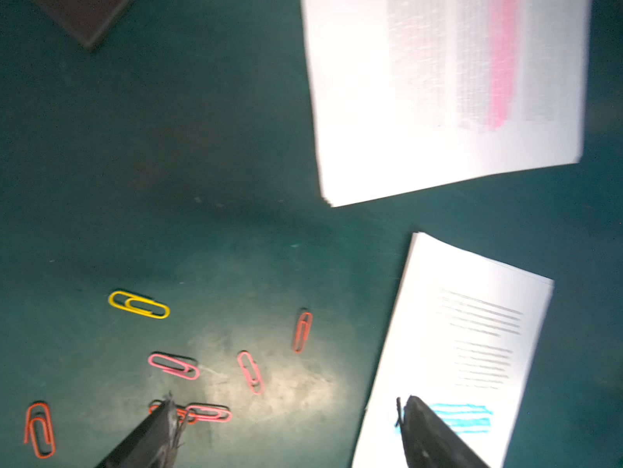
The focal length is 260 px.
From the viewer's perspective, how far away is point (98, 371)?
0.407 ft

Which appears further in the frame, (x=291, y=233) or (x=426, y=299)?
(x=426, y=299)

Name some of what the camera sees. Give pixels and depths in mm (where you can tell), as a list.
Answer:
- dark green tabletop (43,162): 112 mm
- coloured coated-wire paperclips (173,366)

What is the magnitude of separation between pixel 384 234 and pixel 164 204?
14.8 centimetres

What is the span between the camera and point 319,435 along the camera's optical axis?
0.187 metres

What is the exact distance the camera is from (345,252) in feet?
0.609

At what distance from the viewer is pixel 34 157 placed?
0.111 m

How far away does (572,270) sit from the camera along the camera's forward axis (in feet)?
1.041

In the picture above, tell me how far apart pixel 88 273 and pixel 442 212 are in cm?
24.3

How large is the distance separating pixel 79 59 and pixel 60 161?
44mm

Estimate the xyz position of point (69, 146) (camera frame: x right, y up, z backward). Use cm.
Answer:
(-11.3, 3.8, -11.6)

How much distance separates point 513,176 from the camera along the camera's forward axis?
258mm

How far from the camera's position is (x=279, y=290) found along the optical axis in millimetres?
166

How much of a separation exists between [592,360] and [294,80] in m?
0.489

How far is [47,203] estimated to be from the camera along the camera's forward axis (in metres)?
0.113

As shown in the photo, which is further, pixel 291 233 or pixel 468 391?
pixel 468 391

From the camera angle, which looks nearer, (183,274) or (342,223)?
(183,274)

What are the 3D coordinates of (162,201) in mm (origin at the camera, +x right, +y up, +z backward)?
(-80, 15, -134)
